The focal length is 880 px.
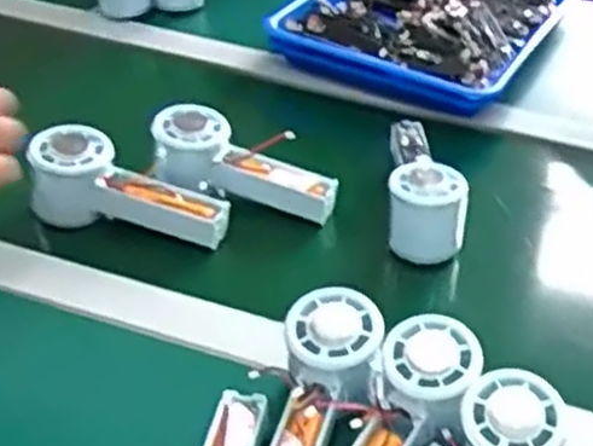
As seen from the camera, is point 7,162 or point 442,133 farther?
point 442,133

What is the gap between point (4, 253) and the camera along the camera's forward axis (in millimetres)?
685

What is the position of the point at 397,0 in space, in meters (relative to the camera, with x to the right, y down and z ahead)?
(0.115, -0.253, 0.985)

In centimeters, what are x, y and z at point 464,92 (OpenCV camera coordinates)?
(15.7, -12.2, 81.1)

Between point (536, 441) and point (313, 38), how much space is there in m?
0.51

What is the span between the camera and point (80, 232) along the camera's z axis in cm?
71.3

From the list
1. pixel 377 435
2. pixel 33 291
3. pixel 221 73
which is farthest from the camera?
pixel 221 73

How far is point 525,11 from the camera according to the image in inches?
37.84

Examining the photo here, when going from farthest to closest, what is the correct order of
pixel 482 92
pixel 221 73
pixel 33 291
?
pixel 221 73 → pixel 482 92 → pixel 33 291

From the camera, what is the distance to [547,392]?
49.7 cm

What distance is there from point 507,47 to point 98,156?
453mm

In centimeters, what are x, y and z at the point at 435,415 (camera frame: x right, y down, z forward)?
(8.0, 10.8, 51.1)

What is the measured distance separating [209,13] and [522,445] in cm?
71.7

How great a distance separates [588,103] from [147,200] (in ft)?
1.88

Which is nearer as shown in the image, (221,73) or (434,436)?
(434,436)

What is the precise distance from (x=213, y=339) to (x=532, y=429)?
23.2 cm

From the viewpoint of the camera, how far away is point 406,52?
0.87 metres

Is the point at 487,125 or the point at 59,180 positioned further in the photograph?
the point at 487,125

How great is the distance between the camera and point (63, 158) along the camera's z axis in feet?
2.23

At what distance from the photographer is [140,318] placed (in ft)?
2.10

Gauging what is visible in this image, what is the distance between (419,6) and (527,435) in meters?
0.59

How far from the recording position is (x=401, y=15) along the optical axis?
94.2 centimetres

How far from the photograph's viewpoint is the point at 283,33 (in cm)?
88.4
